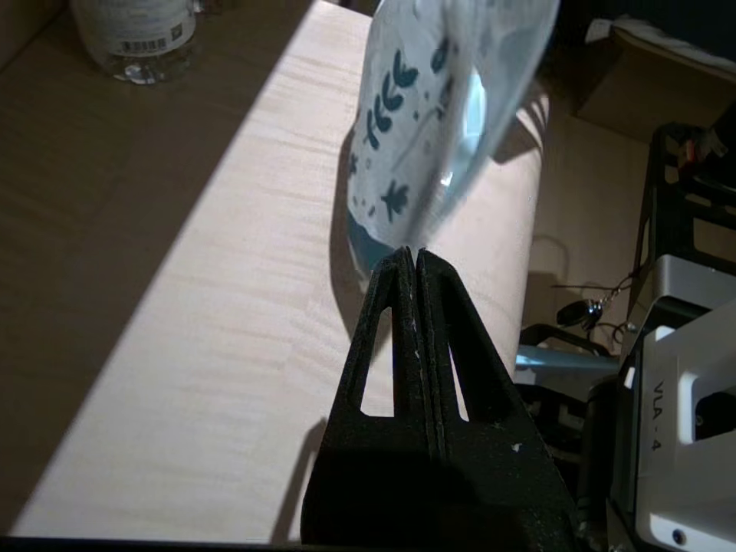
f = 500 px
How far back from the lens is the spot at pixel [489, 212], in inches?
Close to 12.9 inches.

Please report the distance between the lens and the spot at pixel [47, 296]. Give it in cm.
Its depth is about 24.7 centimetres.

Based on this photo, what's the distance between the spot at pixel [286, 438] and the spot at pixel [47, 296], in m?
0.138 metres

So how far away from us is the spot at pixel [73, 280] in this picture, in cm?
Maybe 25.3 centimetres.

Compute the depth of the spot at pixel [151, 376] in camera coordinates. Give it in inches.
It's roughly 9.4 inches from the lens.

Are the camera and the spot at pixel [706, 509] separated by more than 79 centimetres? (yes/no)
no

